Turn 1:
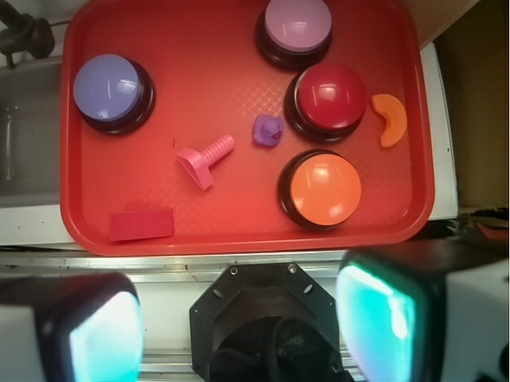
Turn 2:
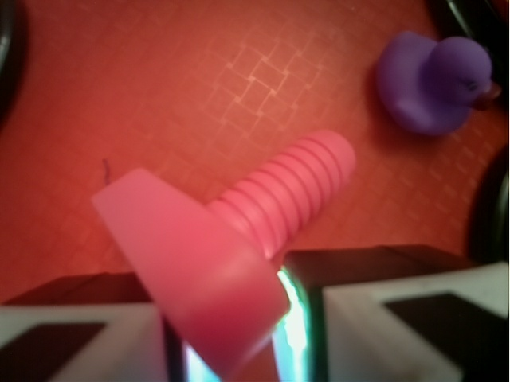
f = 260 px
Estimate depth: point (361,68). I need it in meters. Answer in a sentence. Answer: I'd estimate 0.101 m.
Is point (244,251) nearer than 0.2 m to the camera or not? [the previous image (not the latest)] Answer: No
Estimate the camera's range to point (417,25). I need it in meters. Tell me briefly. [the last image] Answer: About 0.101 m.
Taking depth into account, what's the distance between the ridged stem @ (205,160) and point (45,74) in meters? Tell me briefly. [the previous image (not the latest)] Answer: Close to 0.239 m.
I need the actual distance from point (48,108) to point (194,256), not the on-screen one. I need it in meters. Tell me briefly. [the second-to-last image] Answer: roughly 0.255 m
